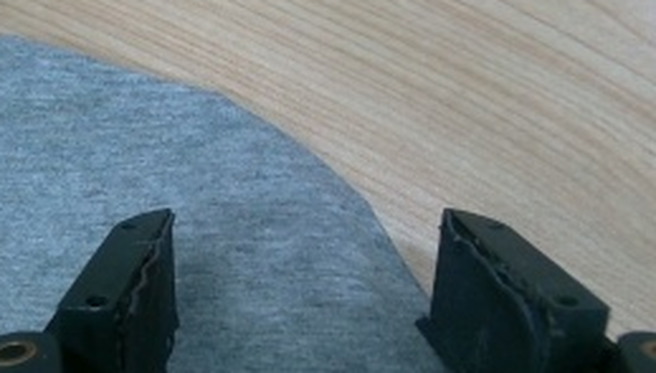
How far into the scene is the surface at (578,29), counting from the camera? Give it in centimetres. The depth is 14.2 cm.
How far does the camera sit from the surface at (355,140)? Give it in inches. 5.1 in.
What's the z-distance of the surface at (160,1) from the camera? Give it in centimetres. It's roughly 13.6 cm from the lens.
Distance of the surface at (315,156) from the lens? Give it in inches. 4.7 in.
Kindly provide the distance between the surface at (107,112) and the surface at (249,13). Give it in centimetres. I get 4.3 cm.
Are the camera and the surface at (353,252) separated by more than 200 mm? no
